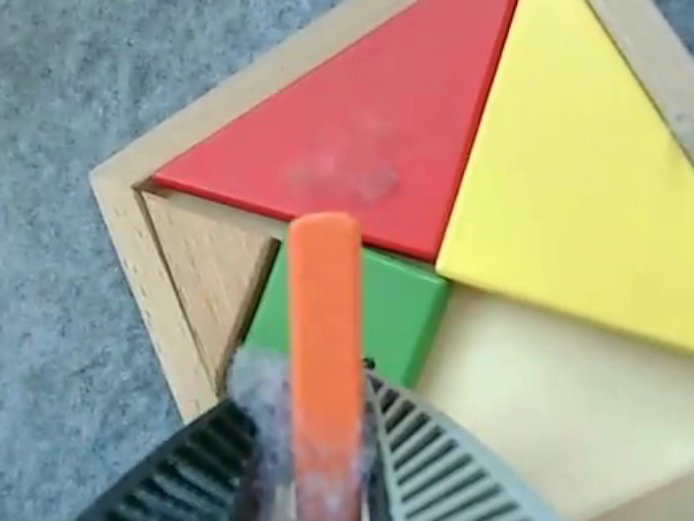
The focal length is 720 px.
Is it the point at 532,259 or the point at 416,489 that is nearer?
the point at 416,489

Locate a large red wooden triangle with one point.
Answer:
[365, 129]

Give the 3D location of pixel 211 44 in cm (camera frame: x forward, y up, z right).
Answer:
(17.4, 5.1, -3.2)

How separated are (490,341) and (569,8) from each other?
6.5 centimetres

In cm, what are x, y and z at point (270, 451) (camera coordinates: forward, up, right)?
(10.8, -2.8, -1.1)

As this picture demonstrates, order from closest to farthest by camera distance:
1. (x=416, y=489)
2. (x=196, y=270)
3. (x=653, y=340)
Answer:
(x=416, y=489), (x=653, y=340), (x=196, y=270)

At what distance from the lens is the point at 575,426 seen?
0.13 metres

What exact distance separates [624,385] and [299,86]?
0.287 feet

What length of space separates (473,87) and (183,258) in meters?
0.07

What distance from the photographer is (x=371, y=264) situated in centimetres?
14.2

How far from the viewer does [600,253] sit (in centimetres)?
12.9

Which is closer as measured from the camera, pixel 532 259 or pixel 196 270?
pixel 532 259

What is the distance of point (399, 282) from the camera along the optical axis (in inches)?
5.50

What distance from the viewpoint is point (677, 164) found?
0.419 ft

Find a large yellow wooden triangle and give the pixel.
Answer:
(608, 195)

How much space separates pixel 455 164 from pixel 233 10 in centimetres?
7.1

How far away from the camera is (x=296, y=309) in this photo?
99 mm

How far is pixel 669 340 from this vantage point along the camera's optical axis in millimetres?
124

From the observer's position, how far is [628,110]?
13.2cm
